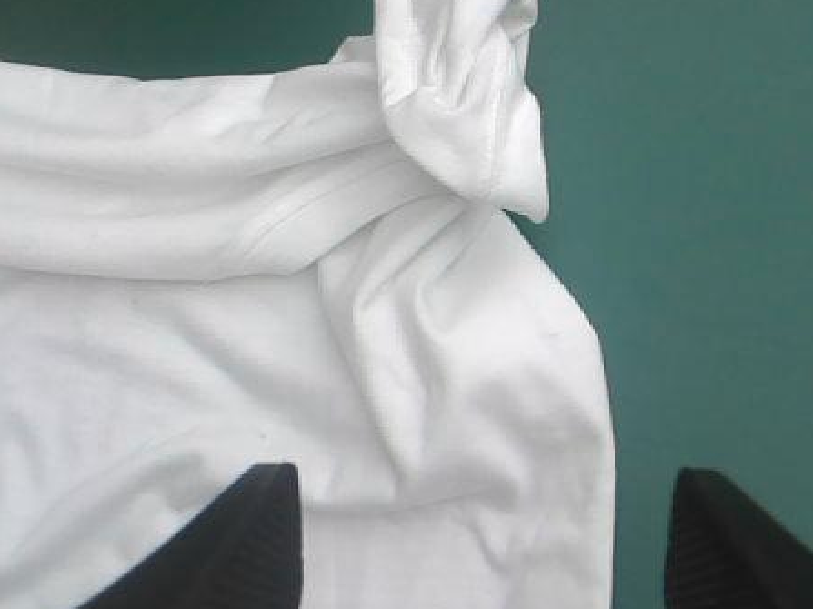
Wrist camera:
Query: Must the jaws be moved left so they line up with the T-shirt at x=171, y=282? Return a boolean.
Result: True
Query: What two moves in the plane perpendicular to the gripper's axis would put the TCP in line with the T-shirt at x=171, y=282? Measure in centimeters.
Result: Move the gripper 12.7 cm left and 5.4 cm down.
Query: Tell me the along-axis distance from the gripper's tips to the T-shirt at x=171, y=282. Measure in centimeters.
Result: 24.7 cm in the pointing direction.
